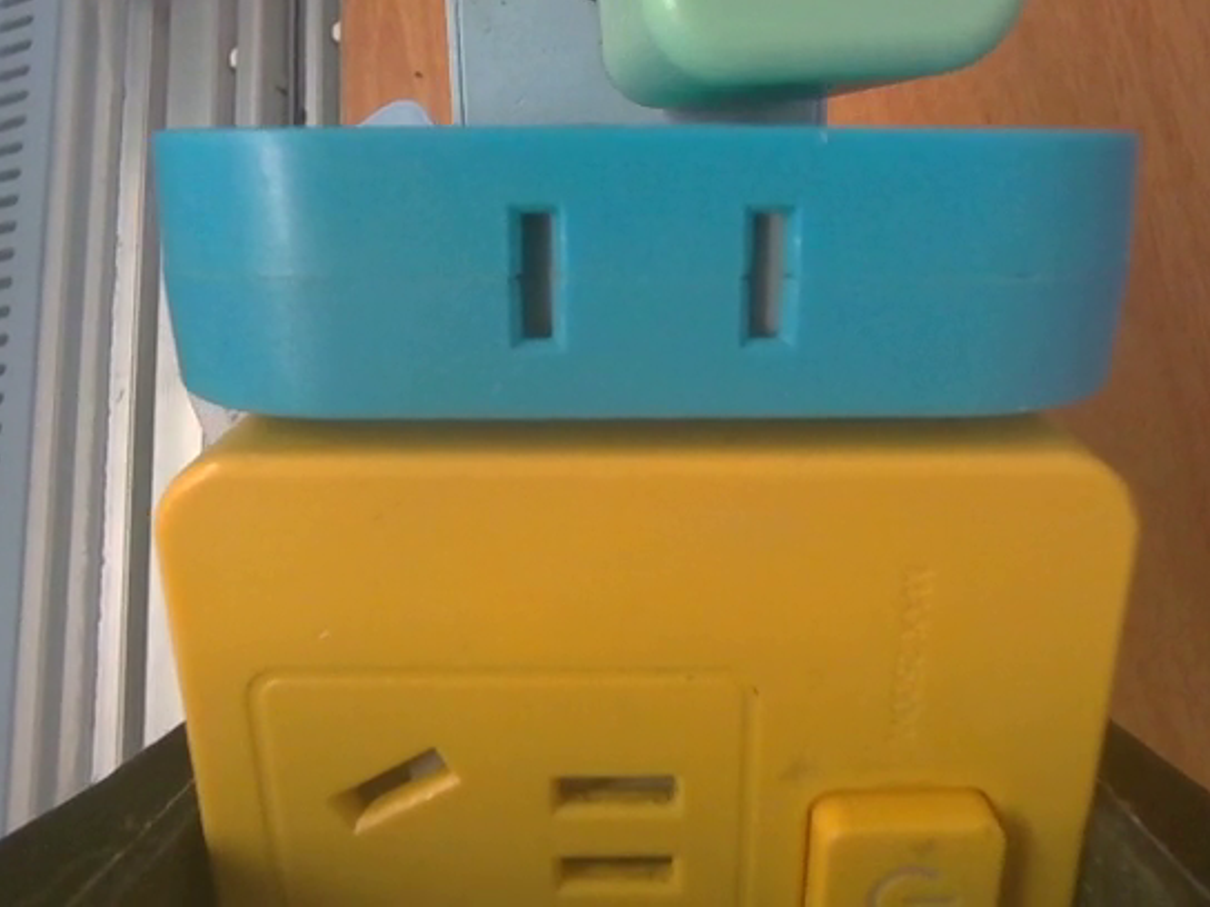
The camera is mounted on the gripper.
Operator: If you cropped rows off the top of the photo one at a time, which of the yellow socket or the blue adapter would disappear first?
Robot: the blue adapter
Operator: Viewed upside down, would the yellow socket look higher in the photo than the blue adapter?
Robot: yes
